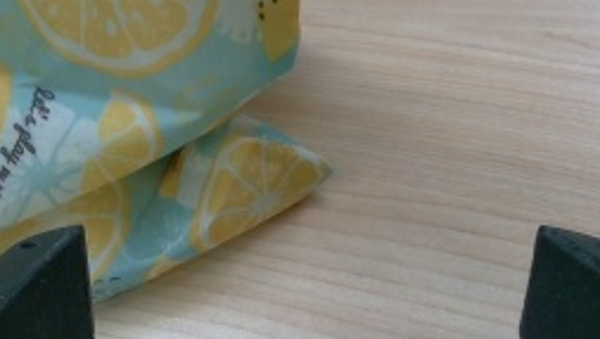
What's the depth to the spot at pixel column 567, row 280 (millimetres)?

86mm

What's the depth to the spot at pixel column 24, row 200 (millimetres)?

145mm

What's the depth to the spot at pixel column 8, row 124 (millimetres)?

141mm

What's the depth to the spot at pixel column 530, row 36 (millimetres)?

231mm

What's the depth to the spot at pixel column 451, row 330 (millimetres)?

150mm

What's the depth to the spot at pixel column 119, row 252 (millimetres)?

158mm

